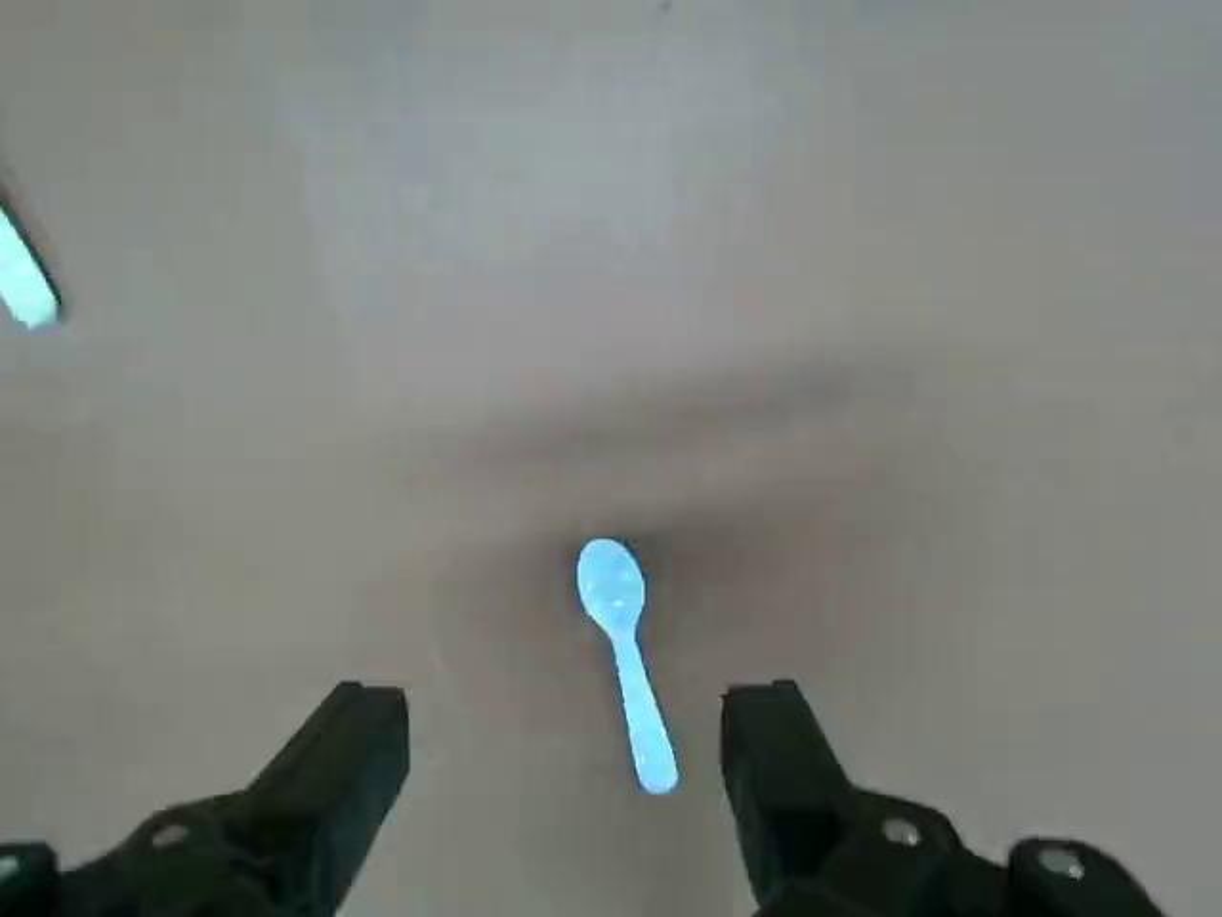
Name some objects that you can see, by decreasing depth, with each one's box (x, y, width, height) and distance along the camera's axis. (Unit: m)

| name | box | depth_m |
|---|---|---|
| turquoise plastic object | [577, 539, 103, 256] | 0.385 |
| turquoise plastic object | [0, 208, 59, 121] | 0.344 |

